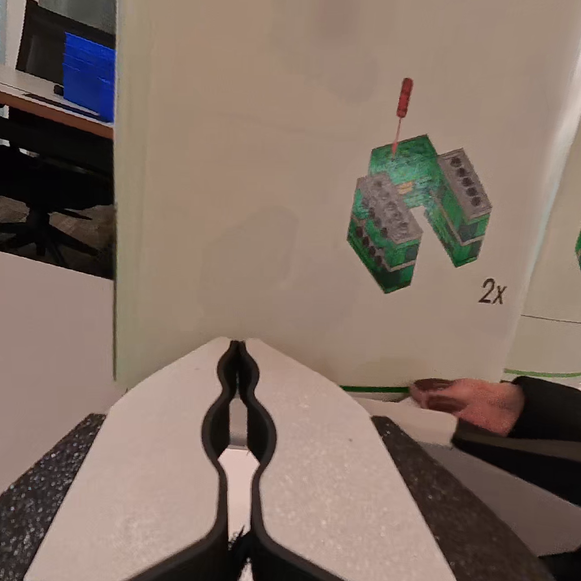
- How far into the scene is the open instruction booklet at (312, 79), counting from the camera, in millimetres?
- Approximately 135 mm.
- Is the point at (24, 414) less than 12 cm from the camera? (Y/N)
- N
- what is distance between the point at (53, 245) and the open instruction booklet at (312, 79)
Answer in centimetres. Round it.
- approx 212 cm
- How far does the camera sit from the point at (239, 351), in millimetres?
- Approximately 122 mm.
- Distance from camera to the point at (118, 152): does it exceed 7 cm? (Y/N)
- Y
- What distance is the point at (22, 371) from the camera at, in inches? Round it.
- 12 in, roughly.
